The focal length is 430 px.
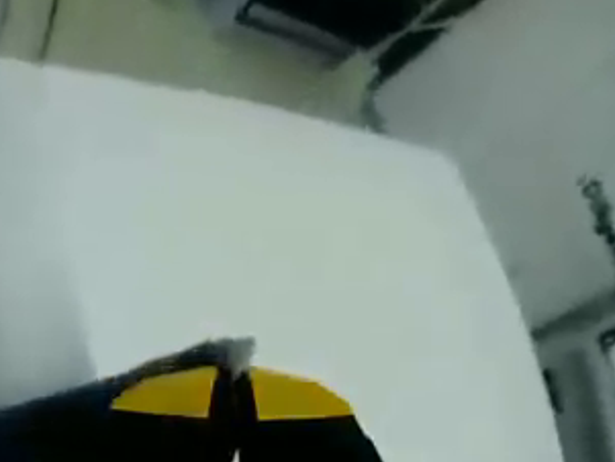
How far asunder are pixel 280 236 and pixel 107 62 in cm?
135.2

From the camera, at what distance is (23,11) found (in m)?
1.163

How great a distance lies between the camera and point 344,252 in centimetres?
40.1

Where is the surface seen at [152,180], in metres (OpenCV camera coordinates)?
(-0.105, -0.033, 0.280)

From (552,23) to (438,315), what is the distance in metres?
2.103

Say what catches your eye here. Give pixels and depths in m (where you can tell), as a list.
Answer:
- towel [154,368]
- table [215,215]: 0.307 m

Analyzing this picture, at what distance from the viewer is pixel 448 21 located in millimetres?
2095

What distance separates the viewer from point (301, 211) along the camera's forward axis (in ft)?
1.249

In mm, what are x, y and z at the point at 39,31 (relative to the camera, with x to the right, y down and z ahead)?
(-921, -690, 1189)

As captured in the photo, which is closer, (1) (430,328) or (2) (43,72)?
(2) (43,72)

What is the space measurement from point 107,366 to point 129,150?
14.9cm

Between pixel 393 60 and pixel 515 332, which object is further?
pixel 393 60

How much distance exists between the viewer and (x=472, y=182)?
2.316 m

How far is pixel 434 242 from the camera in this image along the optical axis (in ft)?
1.809

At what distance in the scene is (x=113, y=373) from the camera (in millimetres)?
206

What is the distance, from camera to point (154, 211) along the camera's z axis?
270 mm

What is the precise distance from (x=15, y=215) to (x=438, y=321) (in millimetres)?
427

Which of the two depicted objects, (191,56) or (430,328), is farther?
(191,56)
